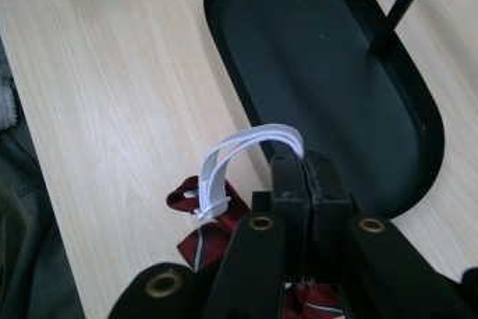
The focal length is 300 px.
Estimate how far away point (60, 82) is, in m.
0.302
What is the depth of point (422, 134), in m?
0.284
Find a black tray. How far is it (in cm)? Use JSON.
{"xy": [294, 32], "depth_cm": 30.9}
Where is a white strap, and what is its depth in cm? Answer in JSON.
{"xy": [280, 133], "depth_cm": 11.8}
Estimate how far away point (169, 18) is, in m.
0.317
